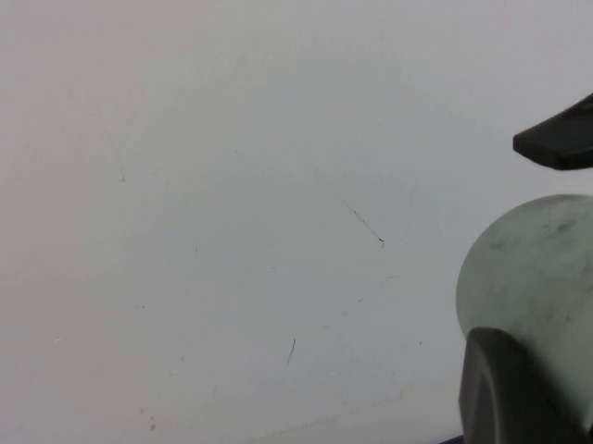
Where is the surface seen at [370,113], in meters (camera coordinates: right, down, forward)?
(0.063, -0.101, 0.498)

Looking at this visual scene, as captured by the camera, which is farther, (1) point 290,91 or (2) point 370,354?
(2) point 370,354

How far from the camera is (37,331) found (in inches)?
16.70

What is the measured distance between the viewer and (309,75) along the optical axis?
0.465 metres

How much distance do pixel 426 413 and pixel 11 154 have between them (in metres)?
0.533

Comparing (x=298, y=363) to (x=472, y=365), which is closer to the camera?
(x=472, y=365)

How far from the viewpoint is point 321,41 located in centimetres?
46.0

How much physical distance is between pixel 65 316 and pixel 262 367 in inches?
7.61

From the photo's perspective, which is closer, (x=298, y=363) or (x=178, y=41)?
(x=178, y=41)

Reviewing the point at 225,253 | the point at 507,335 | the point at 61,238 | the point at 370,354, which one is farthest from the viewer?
the point at 370,354

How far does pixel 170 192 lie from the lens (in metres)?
0.450

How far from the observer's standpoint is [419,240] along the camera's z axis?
57.5 cm

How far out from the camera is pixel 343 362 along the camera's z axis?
0.588m

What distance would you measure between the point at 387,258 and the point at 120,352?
267 millimetres

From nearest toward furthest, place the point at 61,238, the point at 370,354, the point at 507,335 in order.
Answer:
the point at 507,335 < the point at 61,238 < the point at 370,354

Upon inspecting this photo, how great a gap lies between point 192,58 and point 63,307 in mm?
212

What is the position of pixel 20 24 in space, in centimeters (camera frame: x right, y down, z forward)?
(-18.2, -13.4, 37.2)

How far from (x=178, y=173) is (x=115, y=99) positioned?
2.86 inches

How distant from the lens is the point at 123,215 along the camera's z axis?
43.6 centimetres

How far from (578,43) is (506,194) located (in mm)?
164

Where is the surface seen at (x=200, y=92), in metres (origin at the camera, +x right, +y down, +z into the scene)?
(-0.075, -0.104, 0.435)

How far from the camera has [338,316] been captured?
0.568 m

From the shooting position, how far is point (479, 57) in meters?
0.527
